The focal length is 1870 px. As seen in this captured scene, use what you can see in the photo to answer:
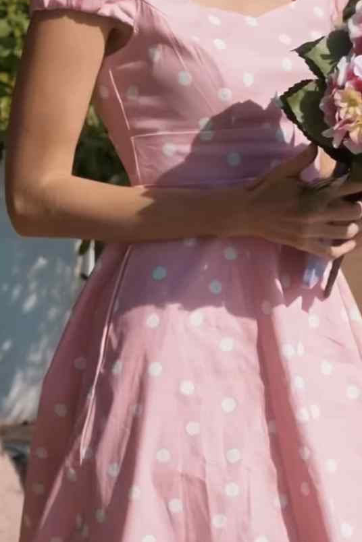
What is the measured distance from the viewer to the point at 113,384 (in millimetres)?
2533

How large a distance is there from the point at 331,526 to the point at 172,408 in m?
0.26

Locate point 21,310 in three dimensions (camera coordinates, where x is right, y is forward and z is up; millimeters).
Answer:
(-450, 5299, -111)

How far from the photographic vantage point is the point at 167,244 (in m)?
2.56

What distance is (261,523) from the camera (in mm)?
2459

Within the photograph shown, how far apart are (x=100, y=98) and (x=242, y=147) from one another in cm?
22

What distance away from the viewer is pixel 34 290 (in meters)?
5.30

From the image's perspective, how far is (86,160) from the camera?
4.89 meters

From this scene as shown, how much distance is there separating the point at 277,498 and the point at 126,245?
42cm

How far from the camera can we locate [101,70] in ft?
8.51

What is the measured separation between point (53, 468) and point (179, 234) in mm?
411

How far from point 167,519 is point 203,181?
1.53 feet

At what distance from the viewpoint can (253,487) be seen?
2471 mm

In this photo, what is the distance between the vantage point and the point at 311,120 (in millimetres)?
2396

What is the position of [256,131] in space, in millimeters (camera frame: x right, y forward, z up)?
(105, 2571, 193)

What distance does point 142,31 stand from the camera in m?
2.53

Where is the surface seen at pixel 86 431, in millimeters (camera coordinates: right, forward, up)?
(-128, 2554, -219)

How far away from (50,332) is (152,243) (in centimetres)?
280
